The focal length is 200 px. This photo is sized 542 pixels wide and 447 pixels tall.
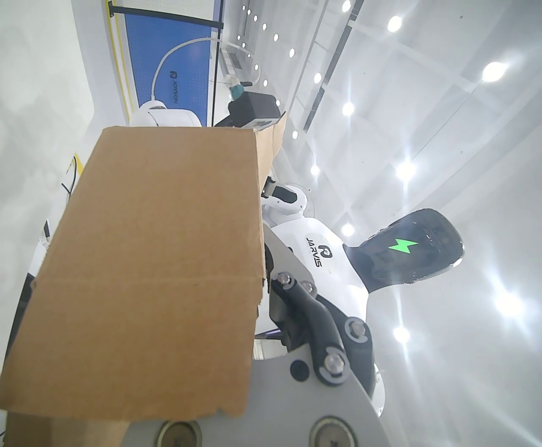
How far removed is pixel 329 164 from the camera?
5.03m

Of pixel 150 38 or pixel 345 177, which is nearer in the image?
pixel 150 38

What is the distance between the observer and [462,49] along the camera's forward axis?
8.547 feet

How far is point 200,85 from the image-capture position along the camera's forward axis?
263.1 centimetres

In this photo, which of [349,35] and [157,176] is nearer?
[157,176]

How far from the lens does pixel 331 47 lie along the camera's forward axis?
14.188ft

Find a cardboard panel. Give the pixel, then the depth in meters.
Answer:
(147, 254), 0.063 meters

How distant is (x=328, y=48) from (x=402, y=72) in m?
1.88

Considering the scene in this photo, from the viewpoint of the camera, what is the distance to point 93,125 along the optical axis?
170.2cm

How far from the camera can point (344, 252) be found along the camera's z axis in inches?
18.75

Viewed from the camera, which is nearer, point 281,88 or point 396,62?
point 396,62

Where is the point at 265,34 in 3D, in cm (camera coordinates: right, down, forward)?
(20.1, -584.3, 581.3)

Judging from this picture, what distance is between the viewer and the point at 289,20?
499.3cm

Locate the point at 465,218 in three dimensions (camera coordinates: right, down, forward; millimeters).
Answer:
(3596, -153, 3304)

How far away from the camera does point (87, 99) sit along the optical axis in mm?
469

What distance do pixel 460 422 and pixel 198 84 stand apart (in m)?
6.62

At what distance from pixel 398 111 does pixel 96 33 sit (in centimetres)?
466.1

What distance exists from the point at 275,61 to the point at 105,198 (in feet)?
25.11
